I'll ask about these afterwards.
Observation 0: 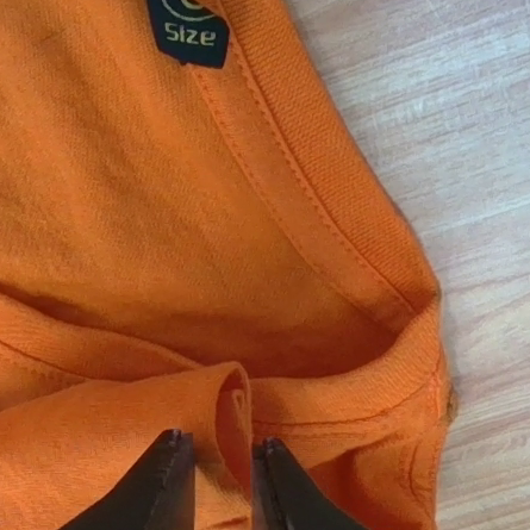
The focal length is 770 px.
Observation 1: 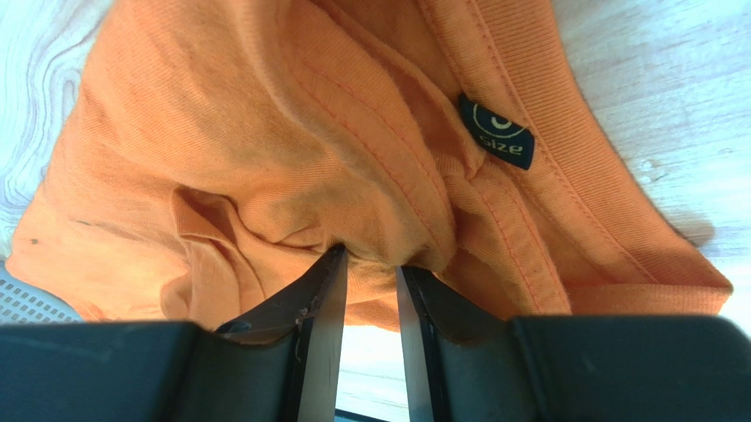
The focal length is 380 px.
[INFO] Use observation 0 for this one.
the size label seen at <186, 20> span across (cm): 1.1
